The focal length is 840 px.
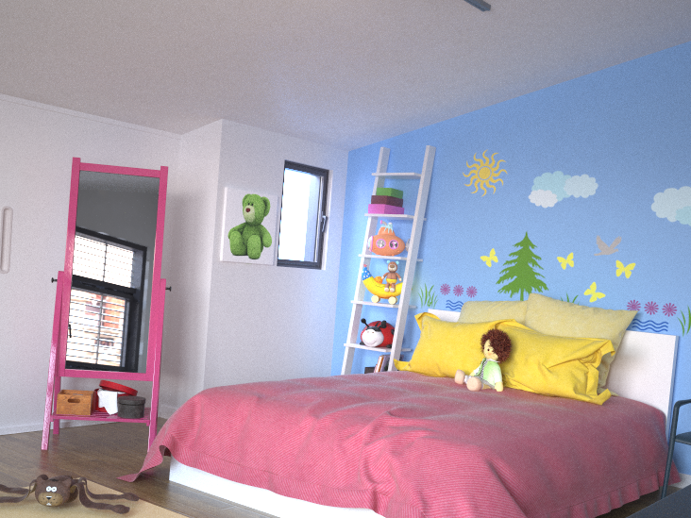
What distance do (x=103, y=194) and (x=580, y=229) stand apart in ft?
8.73

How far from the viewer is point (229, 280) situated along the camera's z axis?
16.7ft

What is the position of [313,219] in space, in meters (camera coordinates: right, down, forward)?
(-0.22, -0.27, 5.78)

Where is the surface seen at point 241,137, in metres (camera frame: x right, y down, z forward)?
(-0.63, -0.73, 5.12)

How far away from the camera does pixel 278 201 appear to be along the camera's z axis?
213 inches

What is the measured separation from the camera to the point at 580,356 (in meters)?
4.12

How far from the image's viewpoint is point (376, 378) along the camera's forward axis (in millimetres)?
4289

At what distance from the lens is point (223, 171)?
5.02m

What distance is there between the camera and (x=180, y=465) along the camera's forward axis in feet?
12.1

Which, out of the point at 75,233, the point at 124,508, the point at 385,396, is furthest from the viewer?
the point at 75,233

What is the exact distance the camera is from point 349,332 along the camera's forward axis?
5486 mm

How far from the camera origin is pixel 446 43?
4.24 meters

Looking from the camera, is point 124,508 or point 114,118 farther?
point 114,118

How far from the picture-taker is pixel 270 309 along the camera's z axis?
539 cm

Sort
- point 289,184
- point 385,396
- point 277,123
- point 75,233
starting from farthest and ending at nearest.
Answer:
point 289,184 → point 277,123 → point 75,233 → point 385,396

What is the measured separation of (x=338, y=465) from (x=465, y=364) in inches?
61.4

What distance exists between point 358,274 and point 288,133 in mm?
1096

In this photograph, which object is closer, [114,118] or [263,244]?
[114,118]

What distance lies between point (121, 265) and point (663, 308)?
114 inches

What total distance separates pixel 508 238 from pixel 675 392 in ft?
4.35

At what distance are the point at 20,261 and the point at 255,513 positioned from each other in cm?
201

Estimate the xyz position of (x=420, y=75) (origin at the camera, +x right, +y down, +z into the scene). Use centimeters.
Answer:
(41, -100, 463)

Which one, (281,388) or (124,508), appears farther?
(281,388)
